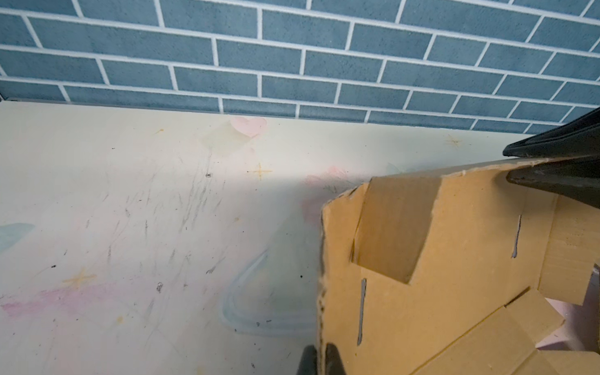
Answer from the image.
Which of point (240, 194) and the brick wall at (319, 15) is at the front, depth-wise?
point (240, 194)
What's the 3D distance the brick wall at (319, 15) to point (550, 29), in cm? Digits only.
36.0
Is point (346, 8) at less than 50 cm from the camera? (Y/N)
Y
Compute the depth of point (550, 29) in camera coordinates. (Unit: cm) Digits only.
40.6
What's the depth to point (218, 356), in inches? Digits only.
8.5
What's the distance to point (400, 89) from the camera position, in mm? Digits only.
462
